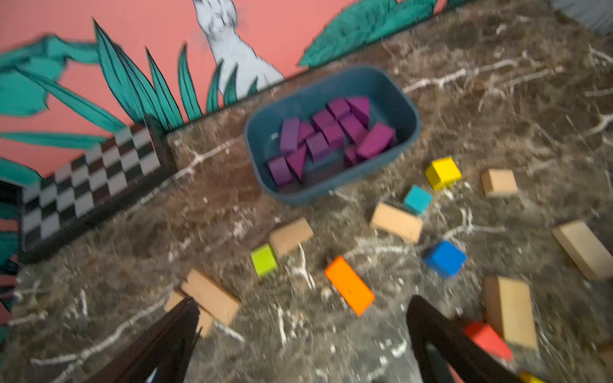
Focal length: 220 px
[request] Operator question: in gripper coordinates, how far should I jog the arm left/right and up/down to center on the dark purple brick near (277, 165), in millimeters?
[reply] left: 38 millimeters, down: 41 millimeters
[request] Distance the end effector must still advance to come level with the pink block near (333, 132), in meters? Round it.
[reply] 0.29 meters
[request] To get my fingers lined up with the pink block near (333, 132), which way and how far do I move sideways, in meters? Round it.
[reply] right: 0.05 meters
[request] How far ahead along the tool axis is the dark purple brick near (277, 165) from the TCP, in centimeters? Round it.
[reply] 26 centimeters
